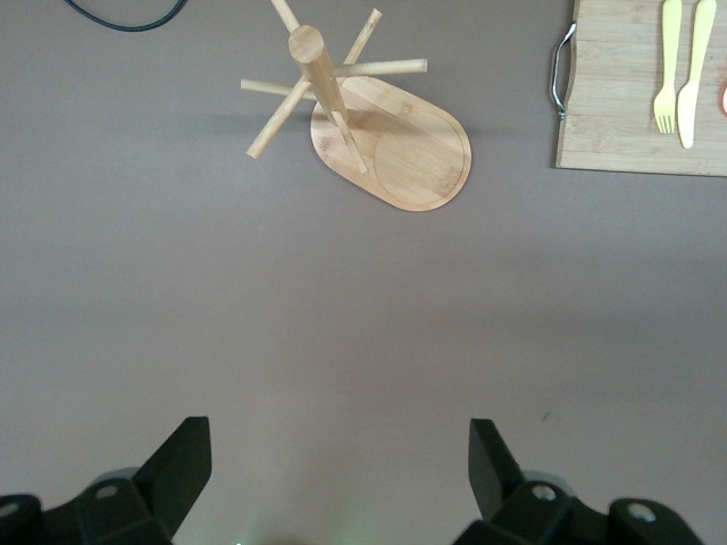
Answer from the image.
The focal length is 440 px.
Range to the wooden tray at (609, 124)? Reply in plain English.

The wooden tray at (609, 124) sits about 0.562 metres away.

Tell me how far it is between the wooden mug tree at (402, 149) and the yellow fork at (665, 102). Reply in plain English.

Around 0.336 metres, point to point.

